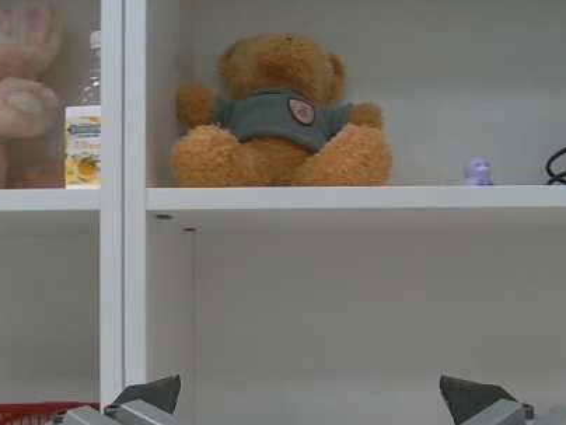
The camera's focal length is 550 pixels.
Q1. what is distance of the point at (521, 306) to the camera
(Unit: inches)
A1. Looks like 27.0 inches.

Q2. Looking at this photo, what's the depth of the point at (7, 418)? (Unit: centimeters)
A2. 65.4 centimeters.

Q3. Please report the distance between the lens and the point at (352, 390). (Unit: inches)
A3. Its depth is about 26.6 inches.

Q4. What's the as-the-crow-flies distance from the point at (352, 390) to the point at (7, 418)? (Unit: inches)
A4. About 16.9 inches, straight-line.

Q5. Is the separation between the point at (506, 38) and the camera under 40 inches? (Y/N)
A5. Y

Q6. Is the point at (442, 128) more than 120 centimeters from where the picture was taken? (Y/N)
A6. N

